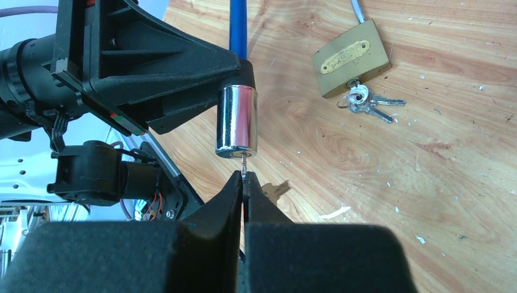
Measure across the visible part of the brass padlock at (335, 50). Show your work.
Real size ~ 6.5 cm
Opposite edges: (312, 62), (377, 32)
Size in pixels = sqrt((377 - 312)**2 + (62 - 32)**2) = 72 px
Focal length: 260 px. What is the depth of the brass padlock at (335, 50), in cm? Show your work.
Distance from the camera = focal length * real size / size in pixels = 260 * 6.5 / 72 = 23.5 cm
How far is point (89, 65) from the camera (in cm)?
14.5
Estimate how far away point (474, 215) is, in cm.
17.9
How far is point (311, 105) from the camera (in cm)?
28.3
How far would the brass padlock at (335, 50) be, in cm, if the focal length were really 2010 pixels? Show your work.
Distance from the camera = focal length * real size / size in pixels = 2010 * 6.5 / 72 = 181.5 cm
